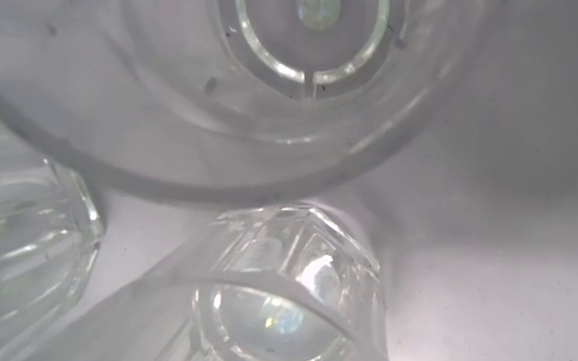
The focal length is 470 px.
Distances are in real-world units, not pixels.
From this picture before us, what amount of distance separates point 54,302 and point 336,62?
116 mm

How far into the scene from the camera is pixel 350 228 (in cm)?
15.5

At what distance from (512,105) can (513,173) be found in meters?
0.020

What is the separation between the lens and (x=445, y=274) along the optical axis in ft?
0.493

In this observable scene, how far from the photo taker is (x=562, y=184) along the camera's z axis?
0.139m

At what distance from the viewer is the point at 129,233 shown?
0.552ft

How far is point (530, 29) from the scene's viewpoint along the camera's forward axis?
5.31 inches

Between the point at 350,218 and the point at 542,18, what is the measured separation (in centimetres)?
8.4

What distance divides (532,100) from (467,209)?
0.039m

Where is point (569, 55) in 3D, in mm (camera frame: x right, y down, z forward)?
(87, -37, 133)

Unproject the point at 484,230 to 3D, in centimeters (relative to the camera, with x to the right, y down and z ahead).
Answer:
(6.4, 1.5, 14.6)

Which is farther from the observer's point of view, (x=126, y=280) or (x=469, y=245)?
(x=126, y=280)

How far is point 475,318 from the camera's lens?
5.91 inches

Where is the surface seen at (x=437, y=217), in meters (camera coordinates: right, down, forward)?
(0.049, 0.011, 0.148)

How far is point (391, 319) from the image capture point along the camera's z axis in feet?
0.512

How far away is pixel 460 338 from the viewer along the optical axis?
0.152m

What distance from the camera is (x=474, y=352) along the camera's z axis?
0.498 ft

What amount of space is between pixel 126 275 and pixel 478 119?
0.123 meters

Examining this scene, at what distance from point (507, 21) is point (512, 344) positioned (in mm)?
100
